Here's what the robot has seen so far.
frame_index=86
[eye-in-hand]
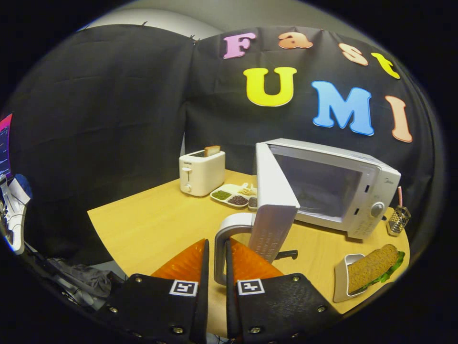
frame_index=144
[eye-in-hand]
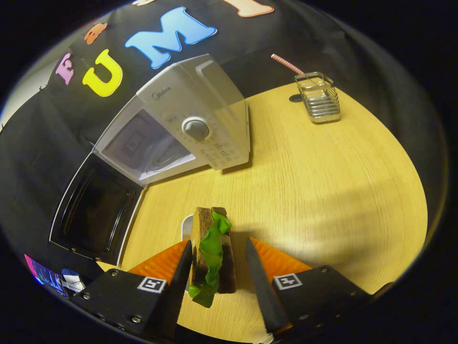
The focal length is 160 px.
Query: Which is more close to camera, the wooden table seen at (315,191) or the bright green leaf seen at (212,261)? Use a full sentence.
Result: When the wooden table seen at (315,191) and the bright green leaf seen at (212,261) are compared by distance to the camera, the closer is the bright green leaf.
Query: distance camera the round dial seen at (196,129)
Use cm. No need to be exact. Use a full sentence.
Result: The camera's distance to the round dial seen at (196,129) comes out to 24 centimetres.
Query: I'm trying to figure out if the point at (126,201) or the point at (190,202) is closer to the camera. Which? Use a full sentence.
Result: Comparing the point at (126,201) with the point at (190,202), the nearer to the camera is the point at (190,202).
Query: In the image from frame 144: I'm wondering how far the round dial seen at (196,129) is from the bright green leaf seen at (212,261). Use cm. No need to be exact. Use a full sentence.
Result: The actual distance between the bright green leaf seen at (212,261) and the round dial seen at (196,129) is close to 21 centimetres.
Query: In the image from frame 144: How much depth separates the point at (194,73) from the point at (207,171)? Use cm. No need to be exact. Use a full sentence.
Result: Seen from the camera, the point at (207,171) lies further off than the point at (194,73) by about 19 centimetres.
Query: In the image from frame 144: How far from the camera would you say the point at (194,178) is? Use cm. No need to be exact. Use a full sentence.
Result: From the lens, the point at (194,178) is about 40 centimetres away.
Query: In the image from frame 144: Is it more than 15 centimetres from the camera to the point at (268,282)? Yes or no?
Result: no
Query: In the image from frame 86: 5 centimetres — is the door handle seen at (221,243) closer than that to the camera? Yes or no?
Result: no
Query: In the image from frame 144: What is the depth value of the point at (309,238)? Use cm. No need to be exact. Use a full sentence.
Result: By my estimate, the point at (309,238) is 17 centimetres from the camera.
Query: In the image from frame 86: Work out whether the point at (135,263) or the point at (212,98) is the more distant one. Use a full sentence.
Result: For the point at (135,263) versus the point at (212,98), the deeper object is the point at (212,98).
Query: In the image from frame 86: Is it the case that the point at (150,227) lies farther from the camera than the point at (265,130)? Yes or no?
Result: no
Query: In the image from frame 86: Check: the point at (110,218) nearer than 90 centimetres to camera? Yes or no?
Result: yes
